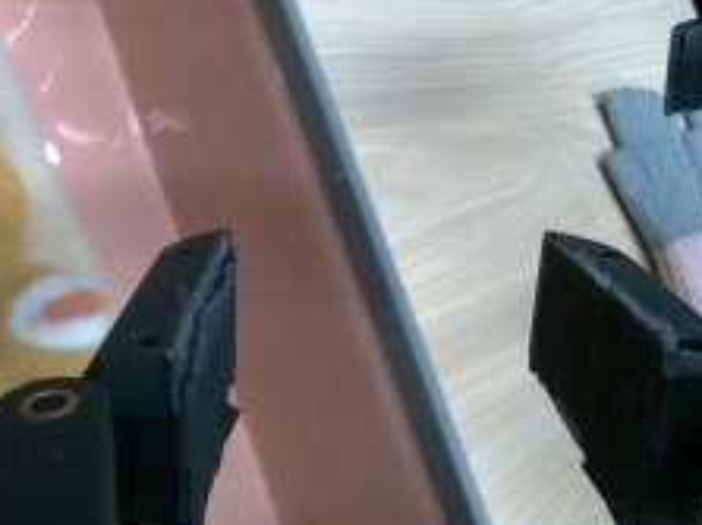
Q: Give me the depth of the point at [448, 161]. Answer in mm.
A: 342 mm.
Q: Estimate the distance from the camera to the point at [511, 473]. Answer in mm.
A: 312 mm.
Q: If you measured from the camera, how much farther would the point at [483, 99] be than the point at [322, 435] in mm?
A: 169 mm.
Q: From where this photo was taken, how far away is the point at [243, 444] in mm?
A: 233 mm.
Q: closer one? the point at [92, 438] / the point at [328, 61]
A: The point at [92, 438].
Q: In three-dimensional space, how far apart are the point at [483, 99] and the point at [511, 473] in mm?
A: 194 mm.
